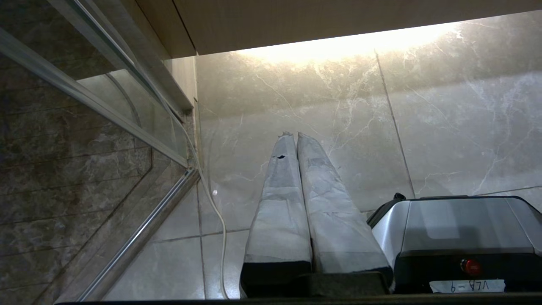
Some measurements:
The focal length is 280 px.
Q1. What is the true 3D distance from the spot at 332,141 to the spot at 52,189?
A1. 716 mm

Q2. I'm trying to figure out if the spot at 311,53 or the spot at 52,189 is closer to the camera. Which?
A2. the spot at 52,189

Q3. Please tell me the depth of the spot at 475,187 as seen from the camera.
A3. 712 mm

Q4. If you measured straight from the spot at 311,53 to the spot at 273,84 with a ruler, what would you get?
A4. 152 mm

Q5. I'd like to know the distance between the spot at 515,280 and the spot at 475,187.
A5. 323 mm

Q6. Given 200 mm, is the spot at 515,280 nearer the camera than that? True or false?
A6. false

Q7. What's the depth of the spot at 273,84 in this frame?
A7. 779 mm

